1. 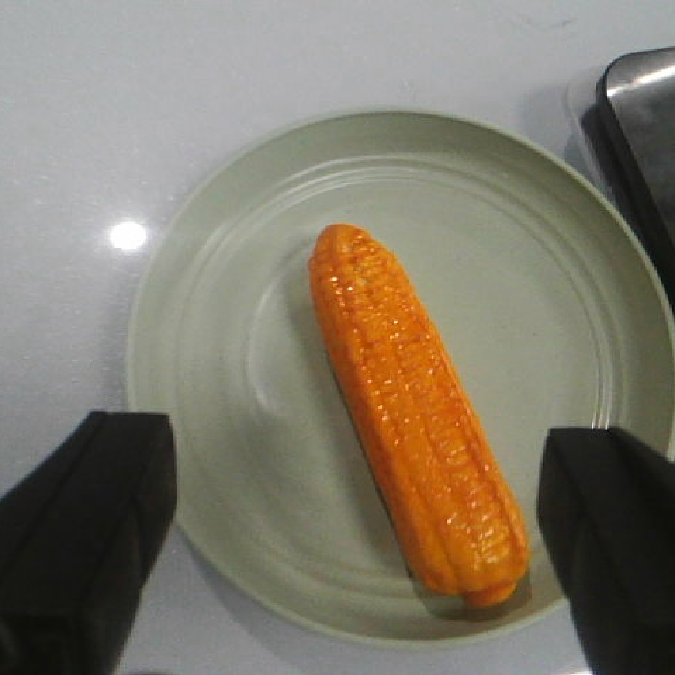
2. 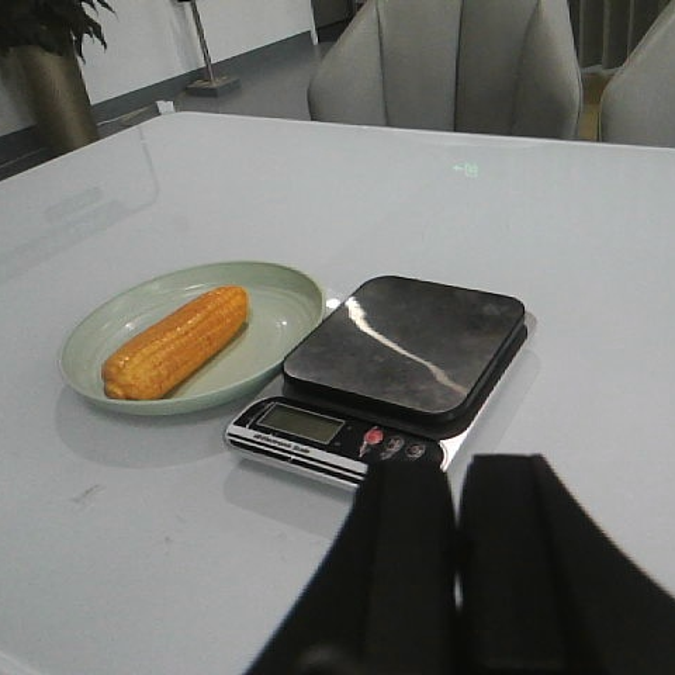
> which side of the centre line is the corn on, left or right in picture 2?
left
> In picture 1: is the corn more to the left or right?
right
